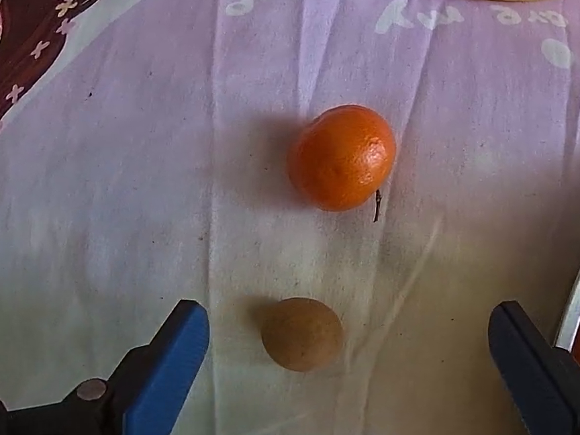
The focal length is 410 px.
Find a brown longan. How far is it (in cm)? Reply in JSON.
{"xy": [303, 334], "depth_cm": 12.2}
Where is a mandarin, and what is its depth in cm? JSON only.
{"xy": [342, 157], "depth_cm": 12.5}
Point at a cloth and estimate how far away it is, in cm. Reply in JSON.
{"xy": [146, 137], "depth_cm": 14.3}
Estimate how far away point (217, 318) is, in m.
0.134
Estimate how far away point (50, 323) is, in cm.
12.4
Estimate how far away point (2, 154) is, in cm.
13.3
